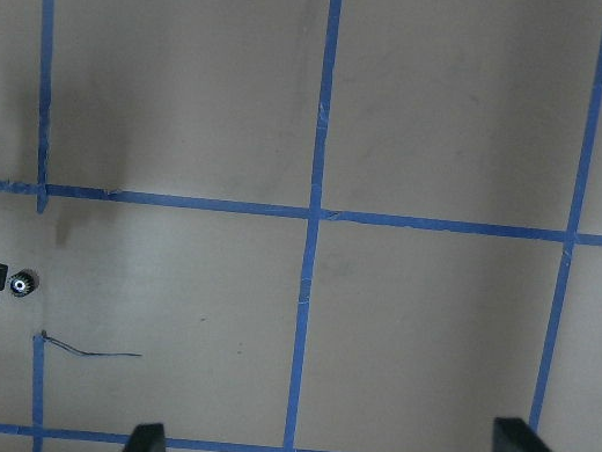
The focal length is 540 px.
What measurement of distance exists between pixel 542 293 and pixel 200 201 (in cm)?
33.0

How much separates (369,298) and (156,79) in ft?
0.902

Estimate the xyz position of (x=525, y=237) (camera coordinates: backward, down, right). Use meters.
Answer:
(-0.502, 0.010, 0.206)

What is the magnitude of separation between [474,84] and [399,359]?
26.1cm

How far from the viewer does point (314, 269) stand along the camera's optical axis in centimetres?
49.9

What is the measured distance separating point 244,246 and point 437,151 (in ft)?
0.633

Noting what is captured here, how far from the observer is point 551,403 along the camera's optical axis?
0.528 meters

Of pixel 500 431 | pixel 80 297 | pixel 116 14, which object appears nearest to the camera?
pixel 500 431

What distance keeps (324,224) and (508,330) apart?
0.204 meters

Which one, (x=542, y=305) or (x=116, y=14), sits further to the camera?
(x=542, y=305)

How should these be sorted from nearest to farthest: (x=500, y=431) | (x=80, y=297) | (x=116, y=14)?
(x=500, y=431)
(x=116, y=14)
(x=80, y=297)

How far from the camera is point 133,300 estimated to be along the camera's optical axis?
498 millimetres

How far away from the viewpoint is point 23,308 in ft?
1.624

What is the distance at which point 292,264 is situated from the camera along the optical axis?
49.8 cm

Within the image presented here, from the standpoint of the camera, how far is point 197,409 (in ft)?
1.694

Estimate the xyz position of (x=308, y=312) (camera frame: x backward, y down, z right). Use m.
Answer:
(-0.506, 0.081, 0.007)

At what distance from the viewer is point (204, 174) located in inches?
18.99

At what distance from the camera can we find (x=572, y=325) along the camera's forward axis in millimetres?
517

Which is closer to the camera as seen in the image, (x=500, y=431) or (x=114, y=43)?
(x=500, y=431)

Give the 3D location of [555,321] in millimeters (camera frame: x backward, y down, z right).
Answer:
(-516, 91, 241)

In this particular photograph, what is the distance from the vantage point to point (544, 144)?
48.9 centimetres

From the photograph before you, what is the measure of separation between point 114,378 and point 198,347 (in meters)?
0.088
